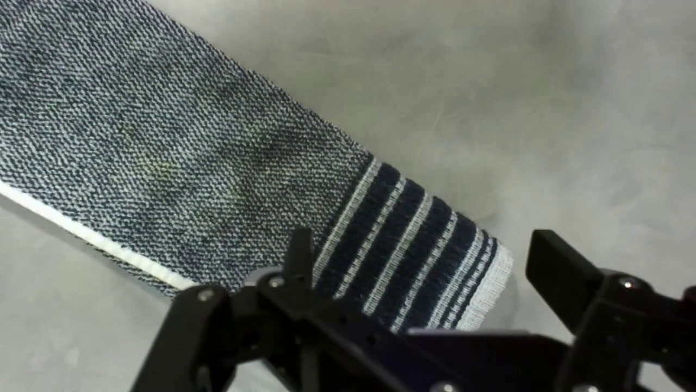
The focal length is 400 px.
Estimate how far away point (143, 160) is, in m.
0.238
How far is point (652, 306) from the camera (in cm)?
10.9
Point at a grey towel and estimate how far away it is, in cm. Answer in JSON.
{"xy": [165, 154], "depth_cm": 23.8}
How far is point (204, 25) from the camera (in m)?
0.267
